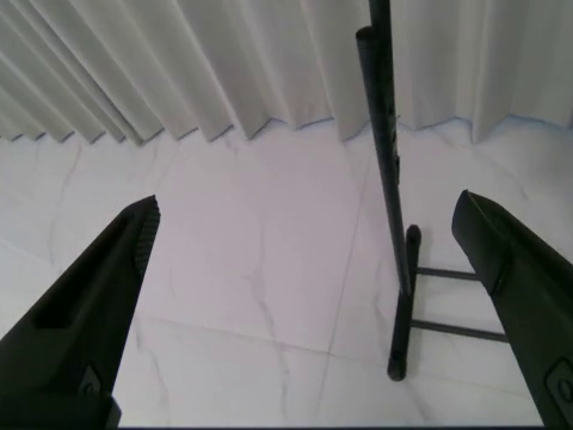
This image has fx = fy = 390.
In this image, the depth of the point at (371, 219) is roughly 119 centimeters.
The point at (433, 31) has a depth from the camera of 104 centimeters.
Between the point at (437, 250) and the point at (125, 44), the one more in the foreground is the point at (437, 250).
Looking at the point at (215, 232) and the point at (388, 149), the one further back is the point at (215, 232).
Taking depth into account, the point at (215, 232) and the point at (433, 31) are 89 centimeters apart.
From the lens, the point at (406, 98) is about 124 centimeters away.
The straight-line distance between the point at (388, 149) and the point at (406, 98) is 80 centimeters.
